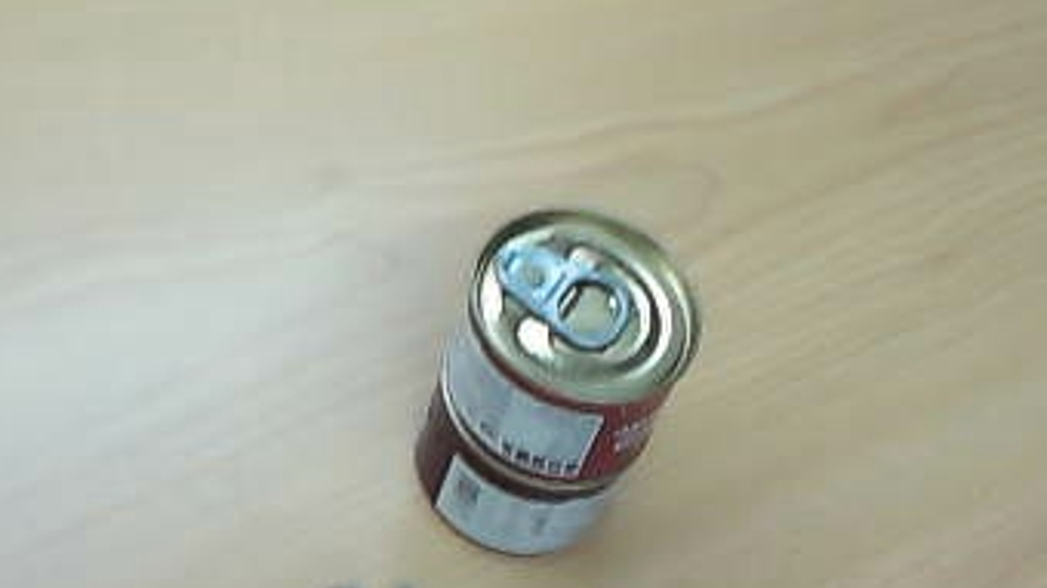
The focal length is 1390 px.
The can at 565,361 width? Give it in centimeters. Approx. 5.0 centimeters
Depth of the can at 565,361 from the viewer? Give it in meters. Approx. 0.319 meters
